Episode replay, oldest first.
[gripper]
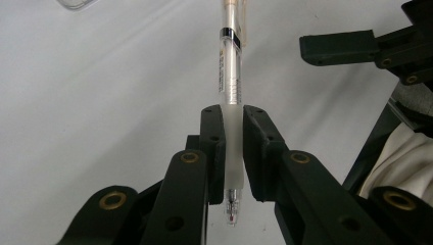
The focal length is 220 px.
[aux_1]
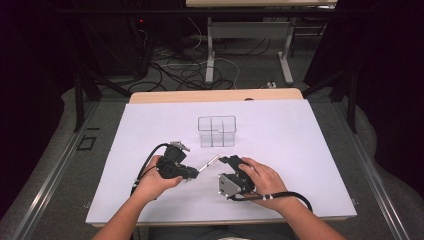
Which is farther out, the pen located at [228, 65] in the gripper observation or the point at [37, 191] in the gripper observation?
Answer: Between the pen located at [228, 65] in the gripper observation and the point at [37, 191] in the gripper observation, the object deeper in the scene is the point at [37, 191] in the gripper observation.
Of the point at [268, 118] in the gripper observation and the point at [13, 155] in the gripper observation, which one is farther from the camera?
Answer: Comparing the point at [268, 118] in the gripper observation and the point at [13, 155] in the gripper observation, the more distant object is the point at [13, 155] in the gripper observation.
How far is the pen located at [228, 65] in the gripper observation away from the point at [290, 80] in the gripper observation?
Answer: The segment joining the pen located at [228, 65] in the gripper observation and the point at [290, 80] in the gripper observation has a length of 13.0 cm.
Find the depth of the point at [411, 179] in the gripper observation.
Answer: The point at [411, 179] in the gripper observation sits 23.7 cm from the camera.
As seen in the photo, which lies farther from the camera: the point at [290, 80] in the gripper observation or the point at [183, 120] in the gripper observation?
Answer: Of the point at [290, 80] in the gripper observation and the point at [183, 120] in the gripper observation, the more remote from the camera is the point at [290, 80] in the gripper observation.
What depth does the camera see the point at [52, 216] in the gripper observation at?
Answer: The range from the camera to the point at [52, 216] in the gripper observation is 13.6 cm.
